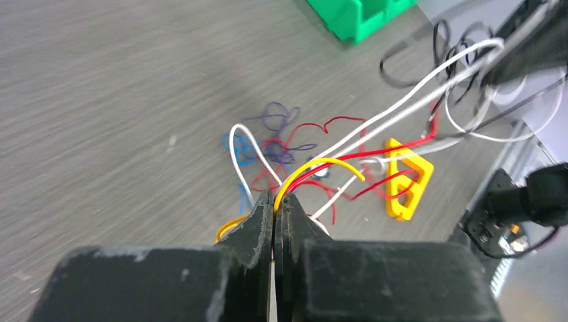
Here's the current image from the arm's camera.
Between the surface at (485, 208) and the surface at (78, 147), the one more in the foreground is the surface at (78, 147).
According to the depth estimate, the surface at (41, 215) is two hundred eighty-three millimetres from the camera.
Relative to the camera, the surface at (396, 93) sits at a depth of five hundred fifty-four millimetres.
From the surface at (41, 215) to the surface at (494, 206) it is six hundred seventy-seven millimetres.
